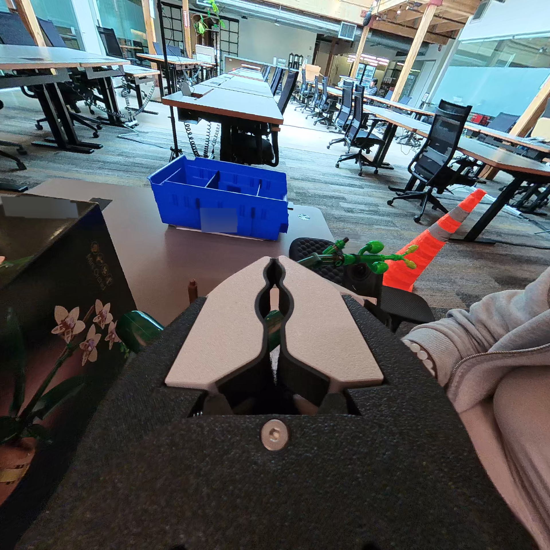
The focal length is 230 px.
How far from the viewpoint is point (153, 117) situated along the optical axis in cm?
399.8

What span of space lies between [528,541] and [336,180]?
11.293 feet

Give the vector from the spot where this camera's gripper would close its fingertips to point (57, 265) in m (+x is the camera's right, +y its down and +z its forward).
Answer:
(-0.162, 0.002, 0.027)

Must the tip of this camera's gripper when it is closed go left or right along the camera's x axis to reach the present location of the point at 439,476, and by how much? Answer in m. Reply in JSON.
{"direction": "right", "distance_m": 0.031}

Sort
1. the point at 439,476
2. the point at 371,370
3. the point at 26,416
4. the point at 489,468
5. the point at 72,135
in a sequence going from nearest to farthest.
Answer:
the point at 439,476 → the point at 371,370 → the point at 26,416 → the point at 489,468 → the point at 72,135

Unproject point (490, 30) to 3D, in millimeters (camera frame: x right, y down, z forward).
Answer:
(4432, -5028, 4751)

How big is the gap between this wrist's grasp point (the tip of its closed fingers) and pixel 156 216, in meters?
0.523

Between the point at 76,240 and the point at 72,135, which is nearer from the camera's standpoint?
the point at 76,240

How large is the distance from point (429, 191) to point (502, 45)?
4.915 metres

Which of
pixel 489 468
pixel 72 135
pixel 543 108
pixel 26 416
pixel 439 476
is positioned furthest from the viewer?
pixel 543 108

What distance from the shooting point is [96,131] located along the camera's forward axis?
2.879 metres

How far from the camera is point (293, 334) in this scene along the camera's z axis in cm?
7.9

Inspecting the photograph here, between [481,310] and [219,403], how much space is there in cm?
43.1

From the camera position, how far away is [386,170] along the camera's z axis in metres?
3.838

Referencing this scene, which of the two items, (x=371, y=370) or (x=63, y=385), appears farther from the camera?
(x=63, y=385)

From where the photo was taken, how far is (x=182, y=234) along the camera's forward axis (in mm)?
522

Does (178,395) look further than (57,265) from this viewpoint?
No

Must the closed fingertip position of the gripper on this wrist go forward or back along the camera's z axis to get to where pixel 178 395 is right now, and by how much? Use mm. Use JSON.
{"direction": "back", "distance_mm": 83}

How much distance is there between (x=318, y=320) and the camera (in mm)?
84

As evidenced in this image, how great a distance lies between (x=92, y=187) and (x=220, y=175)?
341 millimetres

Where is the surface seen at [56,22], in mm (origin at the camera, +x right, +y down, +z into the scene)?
(-3724, -4299, 3924)

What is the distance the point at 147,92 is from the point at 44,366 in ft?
19.138

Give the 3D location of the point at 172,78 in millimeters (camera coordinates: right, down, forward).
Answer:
(-1959, -3756, 4401)

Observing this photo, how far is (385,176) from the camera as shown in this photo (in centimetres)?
358.5

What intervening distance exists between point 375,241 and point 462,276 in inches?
83.95

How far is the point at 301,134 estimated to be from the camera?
4.878 m

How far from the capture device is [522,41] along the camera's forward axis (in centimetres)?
424.5
